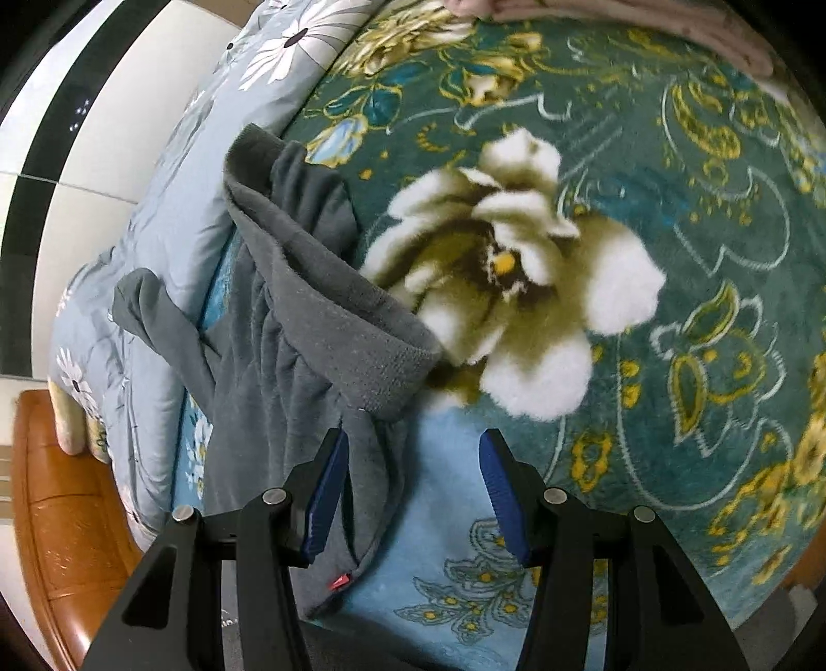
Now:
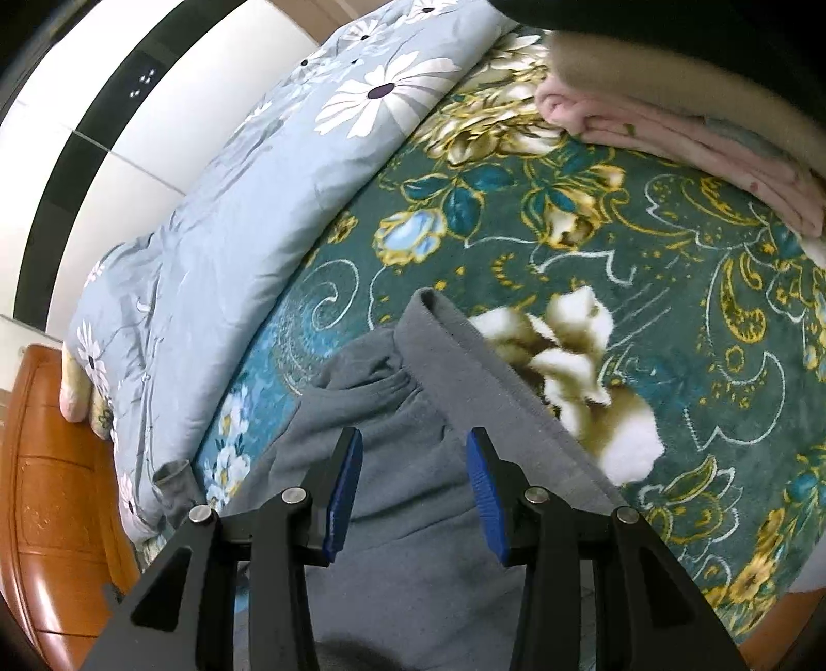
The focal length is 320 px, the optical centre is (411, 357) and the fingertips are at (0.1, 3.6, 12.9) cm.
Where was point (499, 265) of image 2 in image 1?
[423, 136]
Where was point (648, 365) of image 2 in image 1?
[613, 187]
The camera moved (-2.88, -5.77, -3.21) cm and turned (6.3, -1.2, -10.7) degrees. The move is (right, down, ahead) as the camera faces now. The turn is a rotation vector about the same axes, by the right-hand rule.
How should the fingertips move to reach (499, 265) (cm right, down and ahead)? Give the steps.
In image 1: (423, 136)
Lens distortion: too large to triangulate
Depth ≈ 23.1 cm
Right of the camera ≈ 6.8 cm
Down from the camera ≈ -7.1 cm
Offset = (right, down, depth) - fingertips = (6.8, -7.1, 23.1) - (0.1, 3.6, 12.9) = (6.7, -10.7, 10.2) cm
If I closed now, would that point be between the fingertips? no
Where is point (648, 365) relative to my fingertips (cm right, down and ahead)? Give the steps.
In image 1: (613, 187)
Lens distortion: too large to triangulate
Depth ≈ 15.9 cm
Right of the camera ≈ 14.8 cm
Down from the camera ≈ 0.5 cm
Offset = (right, down, depth) - fingertips = (14.8, 0.5, 15.9) - (0.1, 3.6, 12.9) = (14.7, -3.1, 3.0) cm
If I closed now, would that point be between the fingertips? no
